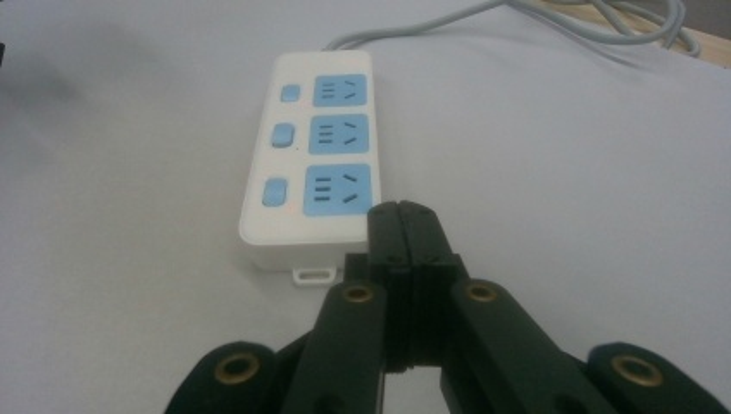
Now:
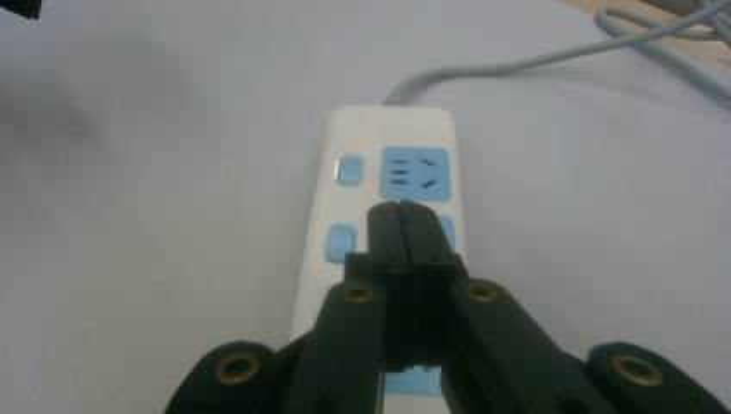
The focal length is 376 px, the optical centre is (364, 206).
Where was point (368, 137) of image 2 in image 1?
[304, 71]
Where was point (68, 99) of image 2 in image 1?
[53, 72]
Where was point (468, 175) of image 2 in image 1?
[388, 102]
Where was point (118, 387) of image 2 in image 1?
[113, 257]
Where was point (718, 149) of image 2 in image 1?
[579, 74]
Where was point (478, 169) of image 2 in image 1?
[396, 99]
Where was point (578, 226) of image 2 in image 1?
[472, 130]
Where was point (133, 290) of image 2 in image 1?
[121, 196]
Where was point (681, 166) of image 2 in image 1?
[552, 87]
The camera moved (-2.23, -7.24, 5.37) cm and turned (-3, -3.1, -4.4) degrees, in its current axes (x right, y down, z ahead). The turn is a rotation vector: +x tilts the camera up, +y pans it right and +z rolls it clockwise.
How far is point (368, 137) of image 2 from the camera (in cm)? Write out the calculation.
Match in image 1: (304, 71)
Lens distortion: small
Corrected for the turn = (304, 71) rotated by (3, 3.1, 4.4) degrees = (335, 46)
Shift in y = 46 - 137 = -91 px
Pixels from centre = 46 - 206 = -160 px
Depth = (focal length × move down - pixels from centre × move ahead) / shift = (376 × (-7.24) - (-160) × 5.37) / (-91) = (-2722.24 - (-859.2)) / (-91) = -1863.04 / (-91) = 20.5 cm
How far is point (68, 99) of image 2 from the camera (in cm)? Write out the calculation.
Match in image 1: (53, 72)
Lens distortion: small
Corrected for the turn = (53, 72) rotated by (3, 3.1, 4.4) degrees = (91, 33)
Shift in y = 33 - 99 = -66 px
Pixels from centre = 33 - 206 = -173 px
Depth = (focal length × move down - pixels from centre × move ahead) / shift = (376 × (-7.24) - (-173) × 5.37) / (-66) = (-2722.24 - (-929.01)) / (-66) = -1793.23 / (-66) = 27.2 cm
